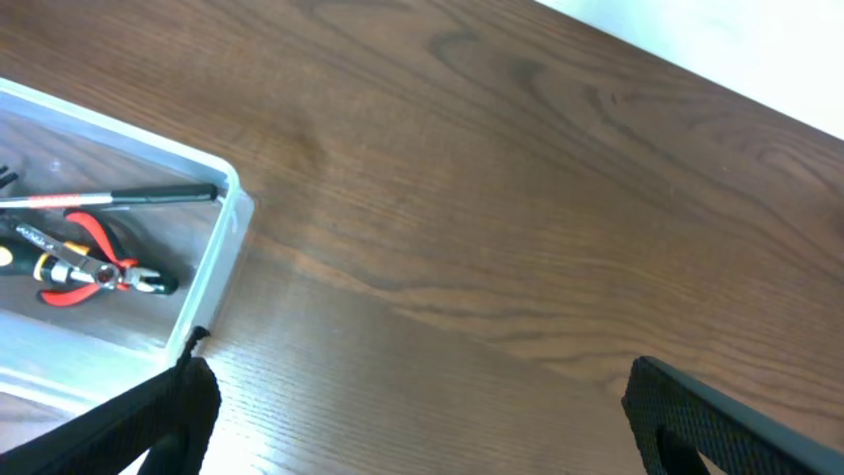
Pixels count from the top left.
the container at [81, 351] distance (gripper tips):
40 cm
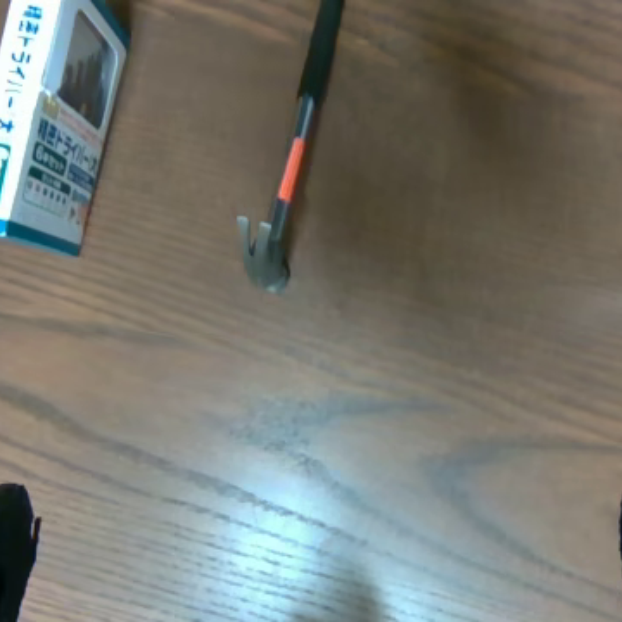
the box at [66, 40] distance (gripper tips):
26 cm
